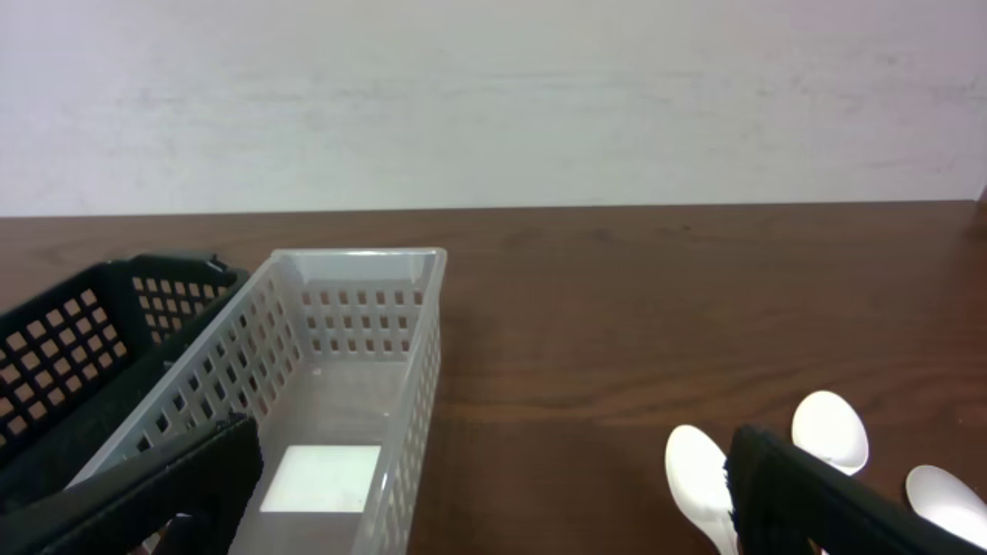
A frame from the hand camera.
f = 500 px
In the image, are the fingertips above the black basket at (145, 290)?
no
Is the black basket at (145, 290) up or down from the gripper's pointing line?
down
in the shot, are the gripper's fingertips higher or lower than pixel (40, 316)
lower
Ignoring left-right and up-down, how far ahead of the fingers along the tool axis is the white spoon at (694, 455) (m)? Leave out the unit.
0.148
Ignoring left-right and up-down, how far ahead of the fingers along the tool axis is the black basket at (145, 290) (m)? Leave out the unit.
0.244
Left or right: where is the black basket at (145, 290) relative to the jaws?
left
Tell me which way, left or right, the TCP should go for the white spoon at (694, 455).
right
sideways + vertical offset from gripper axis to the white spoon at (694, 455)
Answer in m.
right: 0.118, down: 0.143
